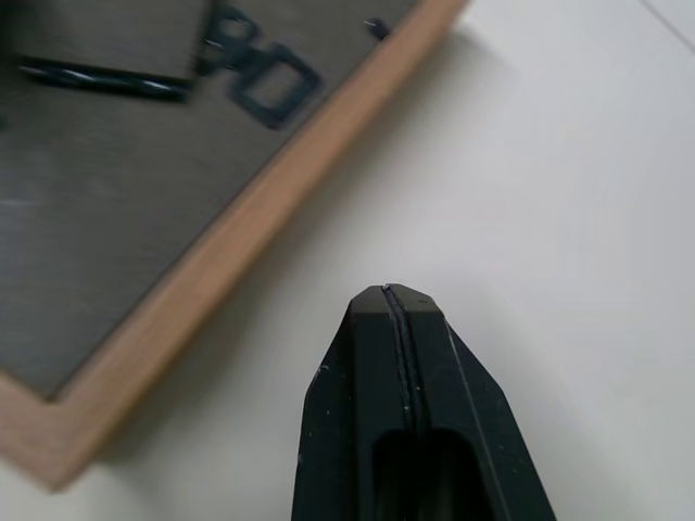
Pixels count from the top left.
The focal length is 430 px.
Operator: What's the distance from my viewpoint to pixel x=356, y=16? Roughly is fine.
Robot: Approximately 12 centimetres
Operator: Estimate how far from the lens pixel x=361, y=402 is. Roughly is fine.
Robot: Approximately 6 centimetres
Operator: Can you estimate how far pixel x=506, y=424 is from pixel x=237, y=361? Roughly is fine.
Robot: Approximately 6 centimetres
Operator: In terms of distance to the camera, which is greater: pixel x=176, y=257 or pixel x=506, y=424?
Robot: Pixel x=176, y=257
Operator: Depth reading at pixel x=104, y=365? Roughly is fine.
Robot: Approximately 7 centimetres
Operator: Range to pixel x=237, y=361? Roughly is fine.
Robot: Approximately 10 centimetres
